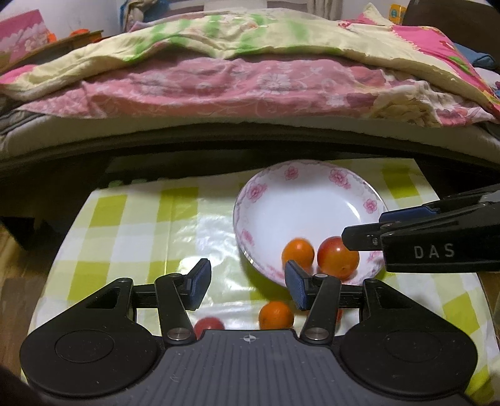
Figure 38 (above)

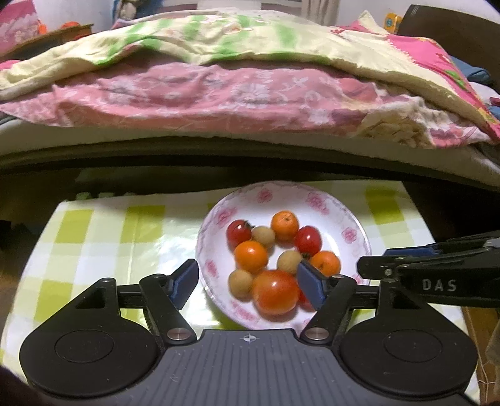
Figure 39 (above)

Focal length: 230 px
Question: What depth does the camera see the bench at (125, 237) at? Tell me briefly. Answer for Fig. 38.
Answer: Roughly 27.5cm.

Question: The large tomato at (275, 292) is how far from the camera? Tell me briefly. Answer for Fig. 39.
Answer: About 19.4cm from the camera.

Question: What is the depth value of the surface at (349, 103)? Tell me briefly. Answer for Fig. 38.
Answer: Somewhere near 25.4cm.

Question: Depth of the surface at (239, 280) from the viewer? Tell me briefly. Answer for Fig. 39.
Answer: The surface at (239, 280) sits about 21.3cm away.

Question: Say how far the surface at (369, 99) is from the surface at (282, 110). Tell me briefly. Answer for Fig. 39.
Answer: My estimate is 12.9cm.

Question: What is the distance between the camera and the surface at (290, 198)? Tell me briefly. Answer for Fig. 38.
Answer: 30.4cm.

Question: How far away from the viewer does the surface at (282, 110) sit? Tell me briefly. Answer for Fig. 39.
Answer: It's 23.9cm away.

